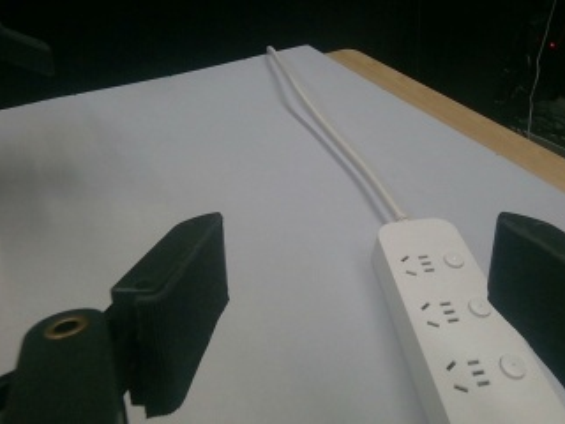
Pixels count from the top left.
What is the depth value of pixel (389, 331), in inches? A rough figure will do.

11 inches

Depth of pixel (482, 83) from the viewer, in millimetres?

1743 millimetres

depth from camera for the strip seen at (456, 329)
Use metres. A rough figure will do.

0.23 metres

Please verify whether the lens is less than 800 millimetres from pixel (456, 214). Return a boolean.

true

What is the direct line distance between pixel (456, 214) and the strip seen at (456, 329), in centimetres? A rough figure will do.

15 centimetres

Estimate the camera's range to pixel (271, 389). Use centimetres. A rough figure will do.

24 centimetres

